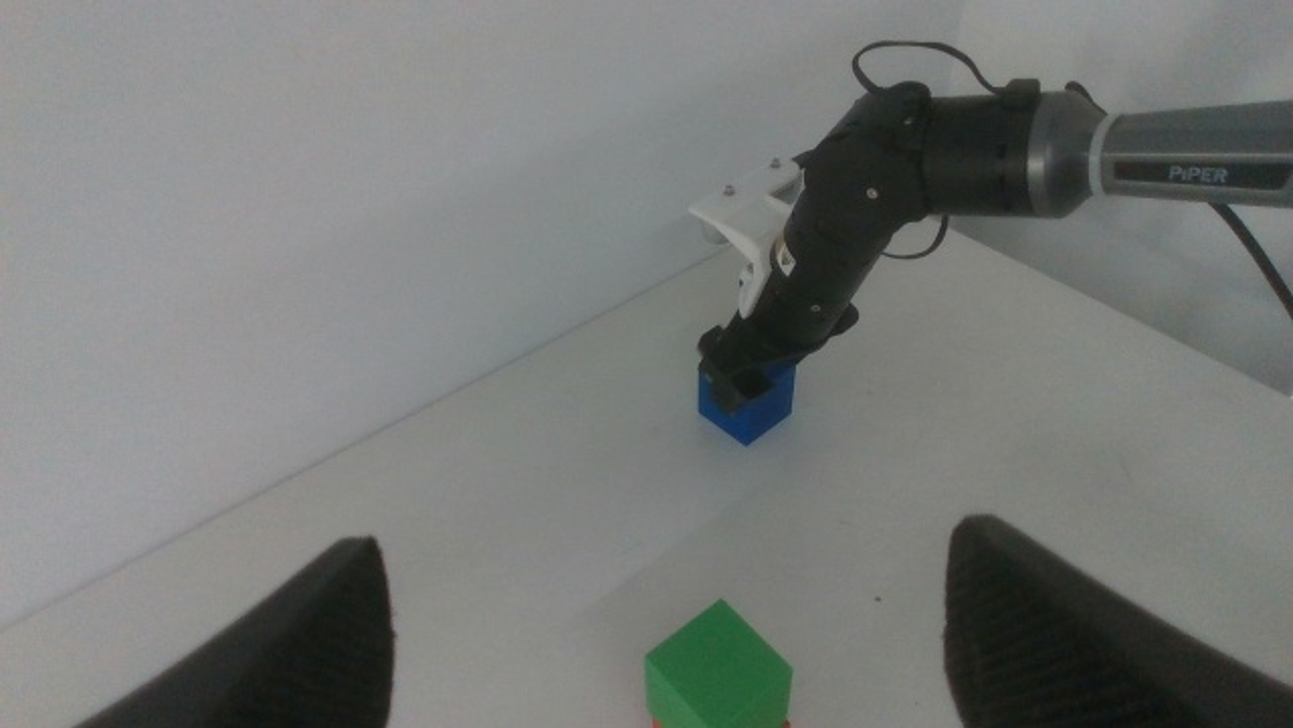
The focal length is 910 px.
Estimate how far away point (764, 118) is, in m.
0.79
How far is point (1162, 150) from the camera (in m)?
0.38
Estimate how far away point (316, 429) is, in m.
0.66
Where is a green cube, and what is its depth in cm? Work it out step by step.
Position in the image: (716, 670)
Edges: (647, 664), (788, 664)
Span in the image = 788 - 647 = 141 px
True span ≈ 6.7 cm
Depth = focal length × true span / span in the image = 910 × 6.7 / 141 = 43.2 cm
